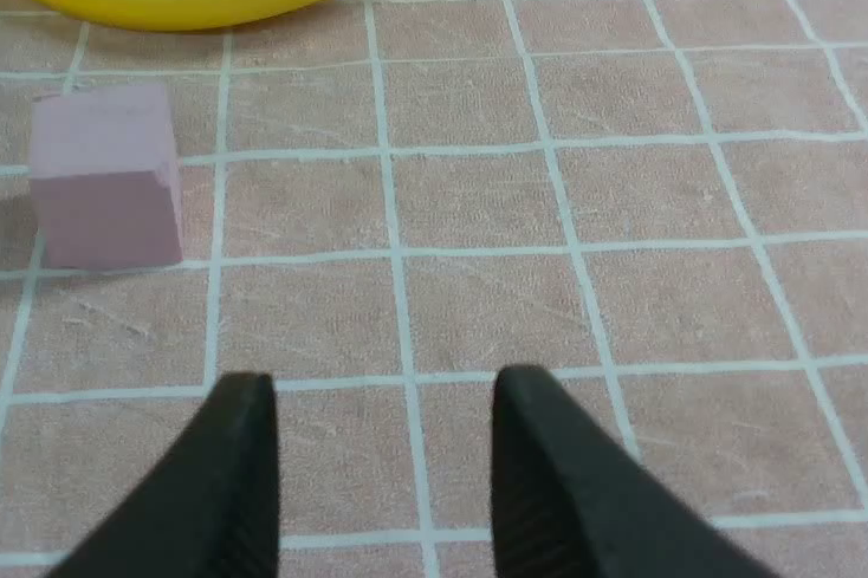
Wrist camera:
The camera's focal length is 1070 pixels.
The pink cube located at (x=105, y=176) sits 0.264 m from the camera.
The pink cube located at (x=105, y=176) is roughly 0.037 m across.
